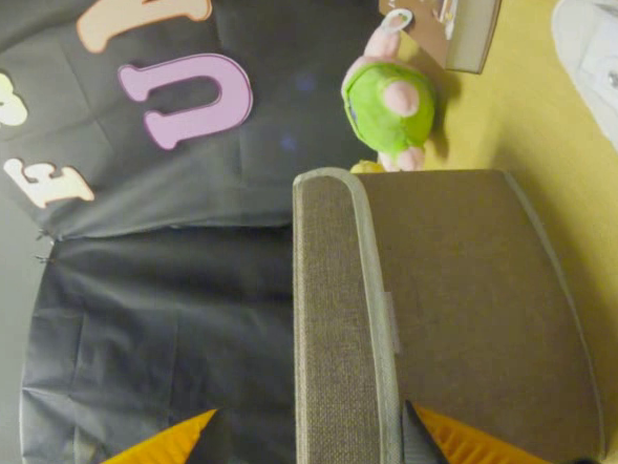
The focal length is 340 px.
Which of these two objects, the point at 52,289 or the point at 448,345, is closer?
the point at 448,345

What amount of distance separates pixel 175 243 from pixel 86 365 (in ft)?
1.886

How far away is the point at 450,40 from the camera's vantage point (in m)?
0.239

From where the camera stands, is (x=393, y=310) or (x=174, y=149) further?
(x=174, y=149)

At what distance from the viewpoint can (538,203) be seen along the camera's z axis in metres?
0.223

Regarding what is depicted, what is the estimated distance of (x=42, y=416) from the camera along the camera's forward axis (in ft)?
2.426

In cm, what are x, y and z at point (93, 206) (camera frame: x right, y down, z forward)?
(-82.3, -14.4, 114.3)

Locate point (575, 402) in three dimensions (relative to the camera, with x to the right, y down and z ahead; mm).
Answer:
(153, 103, 127)

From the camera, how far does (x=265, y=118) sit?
2.784ft

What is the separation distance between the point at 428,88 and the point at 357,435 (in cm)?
40.5

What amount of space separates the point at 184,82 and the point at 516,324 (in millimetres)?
880

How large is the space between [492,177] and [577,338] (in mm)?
156

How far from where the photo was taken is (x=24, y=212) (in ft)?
3.931

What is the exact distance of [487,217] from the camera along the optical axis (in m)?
0.218

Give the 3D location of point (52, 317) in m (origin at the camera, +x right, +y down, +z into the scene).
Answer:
(-0.982, 0.326, 1.008)

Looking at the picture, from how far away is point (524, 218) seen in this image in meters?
0.219

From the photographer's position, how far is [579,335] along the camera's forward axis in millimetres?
157

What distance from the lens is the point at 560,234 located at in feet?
0.644

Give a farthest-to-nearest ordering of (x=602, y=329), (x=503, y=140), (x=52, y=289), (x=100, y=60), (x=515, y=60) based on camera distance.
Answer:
(x=52, y=289) → (x=100, y=60) → (x=503, y=140) → (x=515, y=60) → (x=602, y=329)

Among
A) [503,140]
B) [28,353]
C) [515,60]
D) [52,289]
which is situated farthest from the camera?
[52,289]

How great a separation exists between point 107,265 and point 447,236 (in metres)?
1.252

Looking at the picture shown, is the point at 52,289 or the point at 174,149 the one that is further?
the point at 52,289

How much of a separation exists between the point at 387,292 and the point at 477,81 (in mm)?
260
